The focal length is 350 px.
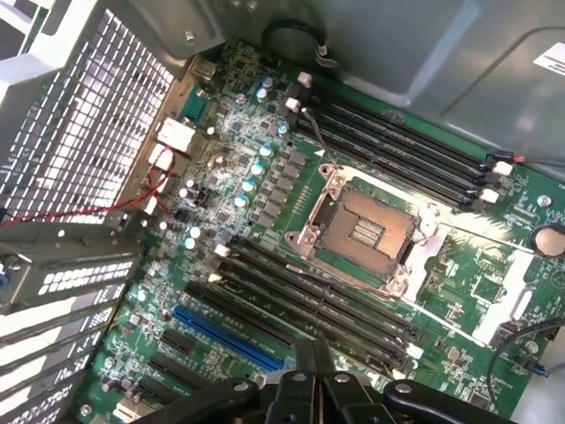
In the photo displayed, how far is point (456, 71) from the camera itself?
0.18 m

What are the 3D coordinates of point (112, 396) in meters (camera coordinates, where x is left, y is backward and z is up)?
(0.132, -0.269, -0.141)

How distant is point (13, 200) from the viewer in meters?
0.16

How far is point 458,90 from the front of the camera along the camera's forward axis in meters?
0.20

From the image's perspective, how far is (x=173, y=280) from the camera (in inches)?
10.59

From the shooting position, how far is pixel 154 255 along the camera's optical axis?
271 mm

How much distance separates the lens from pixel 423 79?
20.7 centimetres

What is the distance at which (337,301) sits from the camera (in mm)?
253

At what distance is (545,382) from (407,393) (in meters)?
0.21

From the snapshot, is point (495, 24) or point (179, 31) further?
point (179, 31)

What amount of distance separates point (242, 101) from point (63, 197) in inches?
5.61

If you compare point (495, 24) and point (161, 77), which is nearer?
point (495, 24)

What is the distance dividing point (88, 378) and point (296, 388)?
0.812 ft

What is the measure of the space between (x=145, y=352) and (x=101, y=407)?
0.06 meters

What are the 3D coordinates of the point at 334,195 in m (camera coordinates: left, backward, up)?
(-0.039, -0.257, 0.015)

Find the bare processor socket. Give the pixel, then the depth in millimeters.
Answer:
(365, 231), 253 millimeters

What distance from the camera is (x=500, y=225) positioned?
9.59 inches

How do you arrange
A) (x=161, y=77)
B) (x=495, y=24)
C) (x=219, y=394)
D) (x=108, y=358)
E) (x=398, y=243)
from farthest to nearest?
(x=108, y=358) > (x=398, y=243) > (x=161, y=77) > (x=495, y=24) > (x=219, y=394)
